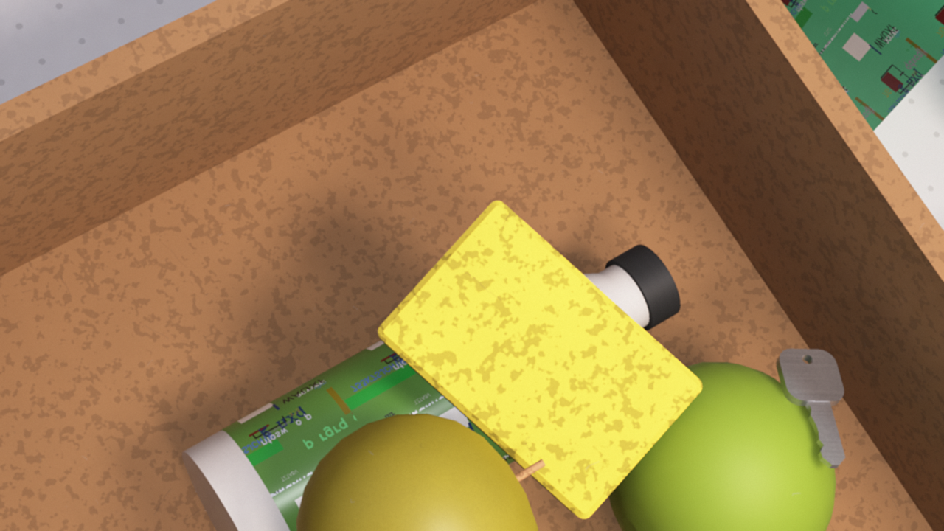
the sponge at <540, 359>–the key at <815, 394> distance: 10 centimetres
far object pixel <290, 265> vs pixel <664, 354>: Pixel <290, 265>
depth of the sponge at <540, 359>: 59 centimetres
